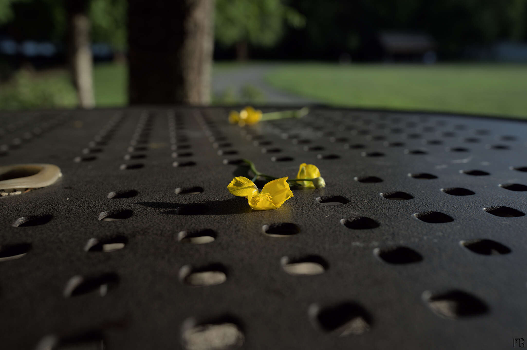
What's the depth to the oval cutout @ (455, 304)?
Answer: 12.3 cm.
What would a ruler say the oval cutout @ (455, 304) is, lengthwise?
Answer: 1.5 cm.
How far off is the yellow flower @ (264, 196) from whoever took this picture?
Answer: 15.8 cm.
